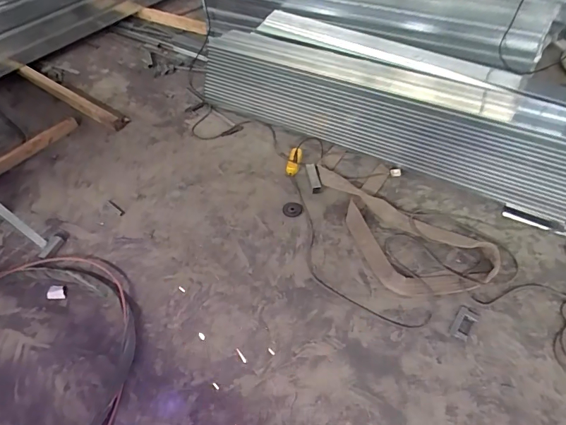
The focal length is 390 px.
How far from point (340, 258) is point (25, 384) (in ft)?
3.71

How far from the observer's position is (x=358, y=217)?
1.60m

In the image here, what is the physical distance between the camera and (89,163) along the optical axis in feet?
6.35

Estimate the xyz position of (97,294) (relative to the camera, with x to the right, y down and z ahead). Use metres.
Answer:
(-0.680, 0.301, 1.437)

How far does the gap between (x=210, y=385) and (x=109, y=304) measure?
47.5 centimetres

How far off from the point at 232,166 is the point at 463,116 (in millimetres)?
1008

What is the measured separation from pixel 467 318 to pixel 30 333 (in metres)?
1.48

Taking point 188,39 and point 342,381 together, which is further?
point 188,39

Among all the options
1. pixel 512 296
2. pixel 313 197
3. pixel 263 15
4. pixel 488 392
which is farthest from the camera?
pixel 263 15

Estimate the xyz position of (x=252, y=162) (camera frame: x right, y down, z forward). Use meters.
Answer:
(-0.148, -0.241, 1.901)

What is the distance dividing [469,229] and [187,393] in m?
1.17

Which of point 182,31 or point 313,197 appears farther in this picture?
point 182,31

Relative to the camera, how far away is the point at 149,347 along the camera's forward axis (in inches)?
51.52

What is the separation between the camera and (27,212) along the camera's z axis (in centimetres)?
169.4

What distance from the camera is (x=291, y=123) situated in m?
2.02

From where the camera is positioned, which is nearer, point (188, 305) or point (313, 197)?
point (188, 305)

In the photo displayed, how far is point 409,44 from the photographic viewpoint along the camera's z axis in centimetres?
153.4

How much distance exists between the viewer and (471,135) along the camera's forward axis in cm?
144.2

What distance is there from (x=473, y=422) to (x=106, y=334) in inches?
46.09

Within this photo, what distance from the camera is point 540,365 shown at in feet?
3.96

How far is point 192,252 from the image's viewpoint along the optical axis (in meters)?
1.55

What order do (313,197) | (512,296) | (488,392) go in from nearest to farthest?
(488,392) < (512,296) < (313,197)

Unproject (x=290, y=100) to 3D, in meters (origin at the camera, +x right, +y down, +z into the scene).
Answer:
(0.037, -0.552, 1.941)
